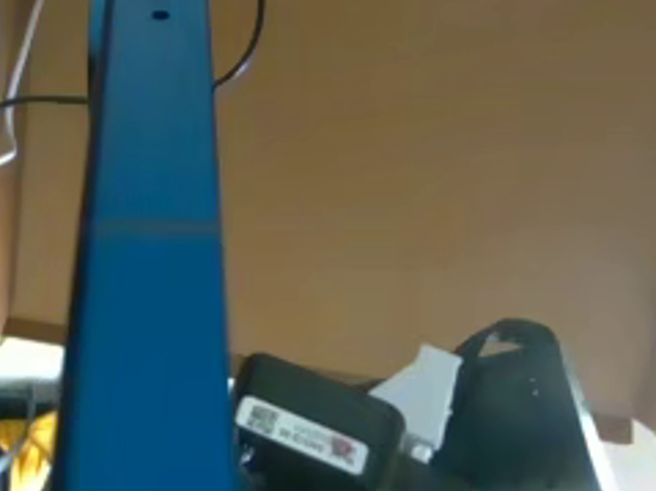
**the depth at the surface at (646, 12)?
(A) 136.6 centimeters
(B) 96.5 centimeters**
(B)

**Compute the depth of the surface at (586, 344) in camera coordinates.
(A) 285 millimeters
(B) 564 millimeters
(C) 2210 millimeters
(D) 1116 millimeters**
(D)

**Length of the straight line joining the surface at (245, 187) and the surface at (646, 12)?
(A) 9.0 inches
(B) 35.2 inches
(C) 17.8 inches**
(C)

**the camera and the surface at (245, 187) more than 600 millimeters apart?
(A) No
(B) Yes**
(B)

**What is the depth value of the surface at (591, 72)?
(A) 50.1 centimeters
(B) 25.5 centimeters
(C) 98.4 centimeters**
(C)

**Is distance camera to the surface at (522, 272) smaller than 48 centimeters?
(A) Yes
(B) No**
(B)

